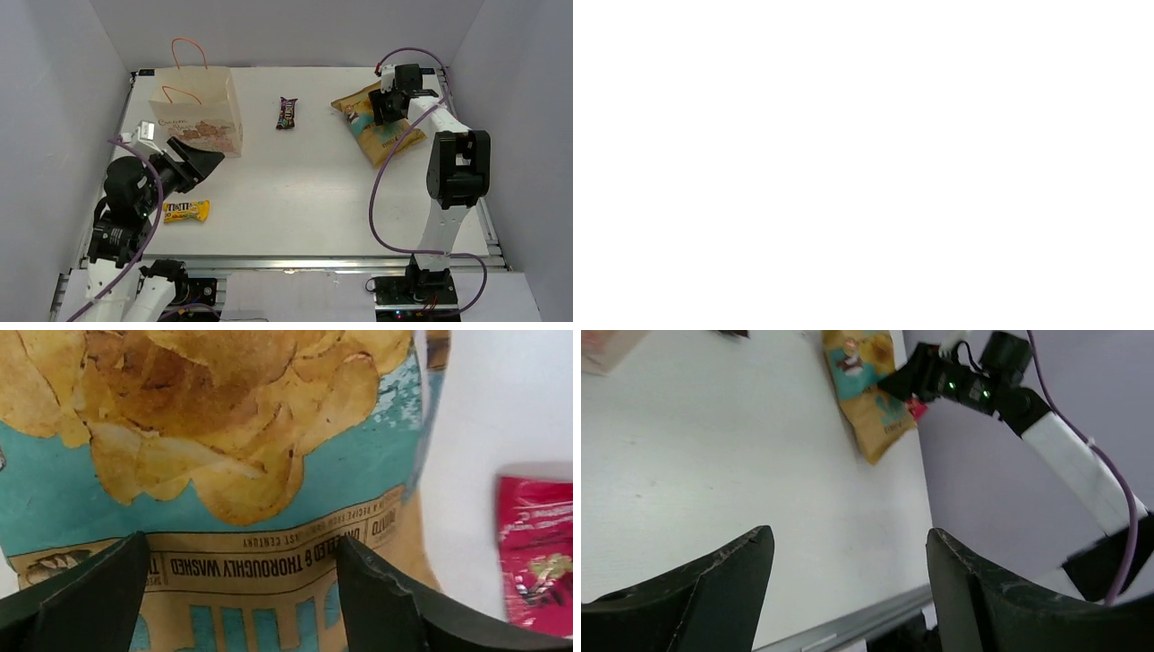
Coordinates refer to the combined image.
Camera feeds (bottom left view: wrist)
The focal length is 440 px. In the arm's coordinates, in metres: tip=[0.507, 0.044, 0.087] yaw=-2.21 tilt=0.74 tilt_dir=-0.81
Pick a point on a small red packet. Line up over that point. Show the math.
Small red packet: pixel (559, 559)
Where the gripper would land: (241, 545)
Offset right in the picture ≈ 0.179 m
Offset up in the picture ≈ -0.029 m
Picture right, in the arm's axes = (cos(yaw), sin(yaw)) = (cos(-2.21), sin(-2.21)) = (-0.597, -0.803)
Picture up, in the arm's axes = (-sin(yaw), cos(yaw)) = (0.803, -0.597)
Move = offset right × picture right + offset up × picture up = 0.179 × (-0.597, -0.803) + (-0.029) × (0.803, -0.597) = (-0.130, -0.126) m
Goal = tip + move = (0.507, 0.044) + (-0.130, -0.126) = (0.377, -0.082) m
Length of the move = √((-0.130)² + (-0.126)²) = 0.181 m
Lined up to begin with (within 0.02 m)? 0.181 ≥ 0.02, so no
